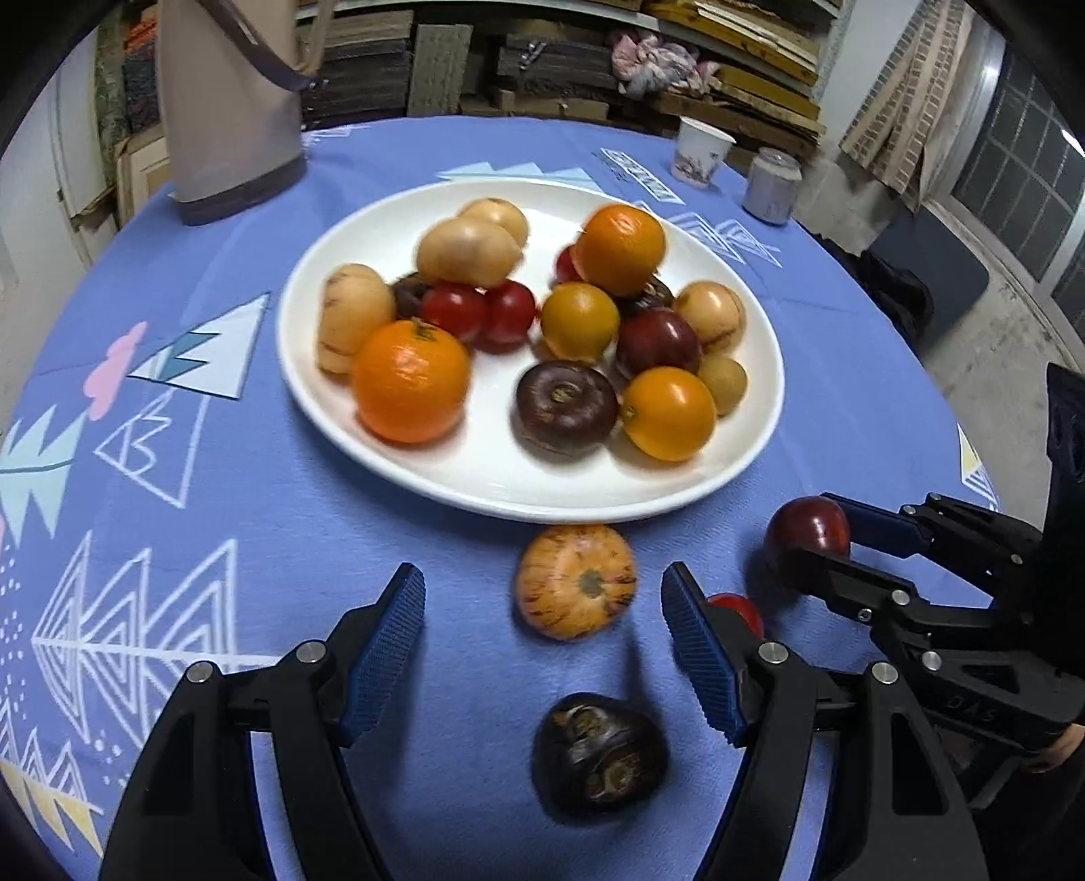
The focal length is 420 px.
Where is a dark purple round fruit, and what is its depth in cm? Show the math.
Position in the image: (567, 407)
Endpoints: (515, 402), (617, 416)
Span in the image = sqrt((617 - 515)**2 + (416 - 402)**2) = 103 px
Physical span ~ 4.0 cm
Distance from the camera = focal length * physical span / span in the image = 420 * 4.0 / 103 = 16.3 cm
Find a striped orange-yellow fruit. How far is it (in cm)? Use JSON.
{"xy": [574, 581], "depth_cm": 12.2}
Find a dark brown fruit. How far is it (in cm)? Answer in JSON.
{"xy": [599, 756], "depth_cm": 9.9}
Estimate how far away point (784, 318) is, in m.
0.279
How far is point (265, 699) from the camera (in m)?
0.061
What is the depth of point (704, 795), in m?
0.111
